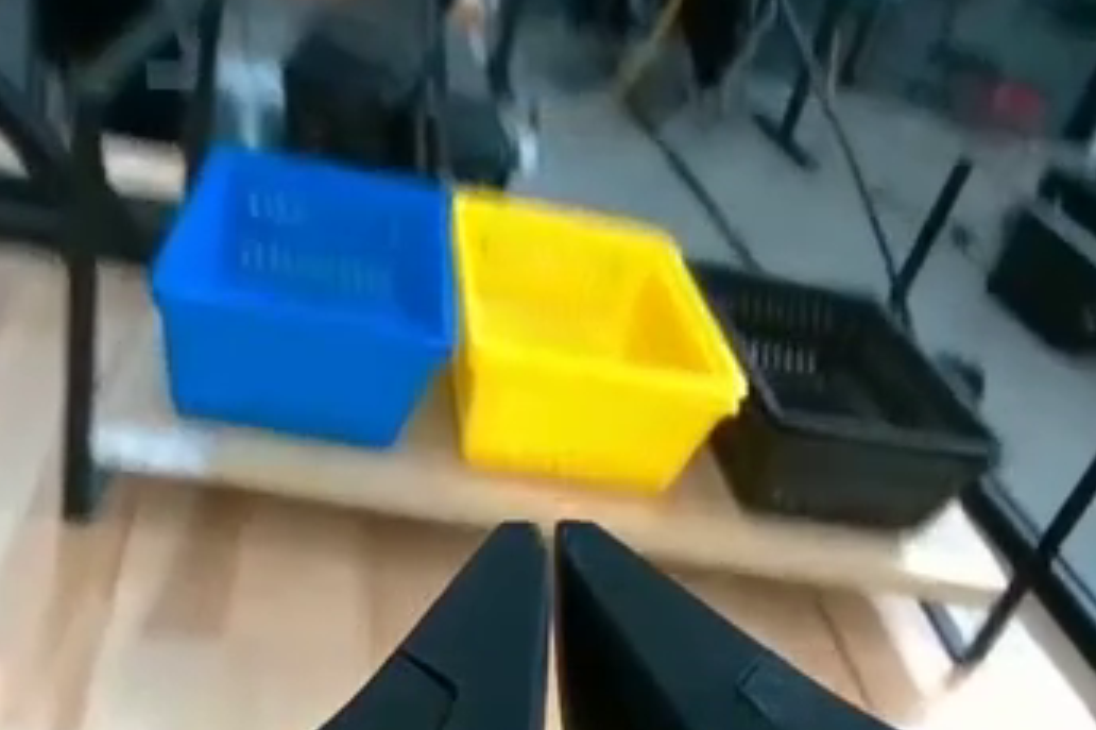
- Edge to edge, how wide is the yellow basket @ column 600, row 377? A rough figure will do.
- Just about 12 centimetres.
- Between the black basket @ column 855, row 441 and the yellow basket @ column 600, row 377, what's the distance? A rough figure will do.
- Roughly 11 centimetres in a straight line.
